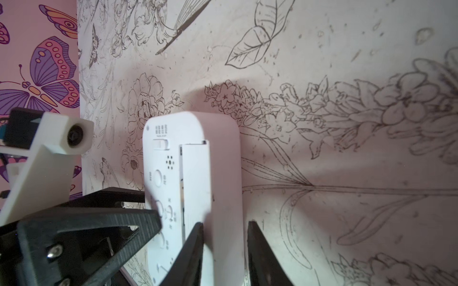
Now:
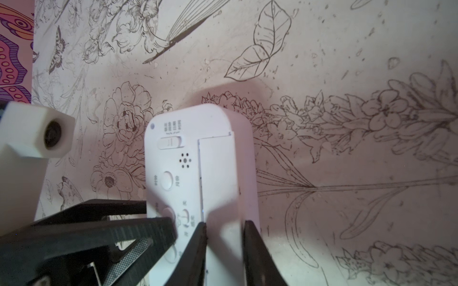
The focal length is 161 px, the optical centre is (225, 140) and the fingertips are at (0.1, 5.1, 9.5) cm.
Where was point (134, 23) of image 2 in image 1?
[148, 14]
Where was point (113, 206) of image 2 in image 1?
[123, 194]
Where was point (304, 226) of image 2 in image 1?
[298, 225]
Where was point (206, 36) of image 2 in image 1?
[209, 21]
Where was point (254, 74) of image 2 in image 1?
[254, 59]
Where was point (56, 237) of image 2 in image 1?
[67, 217]
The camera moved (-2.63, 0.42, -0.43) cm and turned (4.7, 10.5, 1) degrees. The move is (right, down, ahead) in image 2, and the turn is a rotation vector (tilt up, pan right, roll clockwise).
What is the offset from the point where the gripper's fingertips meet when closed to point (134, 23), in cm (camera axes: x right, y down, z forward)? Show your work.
Same point in image 1: (148, 14)
Lens distortion: small
Corrected for the turn = (148, 14) rotated by (-4.7, -10.5, -1) degrees = (112, 23)
Disparity in x = 112 - 134 = -22 px
Pixels from centre = 112 - 225 = -113 px
Depth = (focal length * move right - pixels from centre * move ahead) / disparity = (161 * (-2.63) - (-113) * (-0.43)) / (-22) = (-423.43 - 48.59) / (-22) = -472.02 / (-22) = 21.5 cm
Right of the camera ~ -12.1 cm
Down from the camera ~ -14.6 cm
From the fingertips = (right, down, depth) - fingertips = (-12.1, -14.6, 21.5) - (0.1, 5.1, 9.5) = (-12.2, -19.7, 12.0) cm
Between the fingers? no
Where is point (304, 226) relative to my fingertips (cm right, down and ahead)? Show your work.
Same point in image 1: (298, 225)
Lens distortion: small
Corrected for the turn = (298, 225) rotated by (-4.7, -10.5, -1) degrees = (269, 235)
Disparity in x = 269 - 304 = -35 px
Pixels from centre = 269 - 225 = 44 px
Depth = (focal length * move right - pixels from centre * move ahead) / disparity = (161 * (-2.63) - 44 * (-0.43)) / (-35) = (-423.43 - (-18.92)) / (-35) = -404.51 / (-35) = 11.6 cm
Right of the camera ~ 5.6 cm
Down from the camera ~ 5.9 cm
From the fingertips = (right, down, depth) - fingertips = (5.6, 5.9, 11.6) - (0.1, 5.1, 9.5) = (5.5, 0.8, 2.1) cm
Between the fingers? no
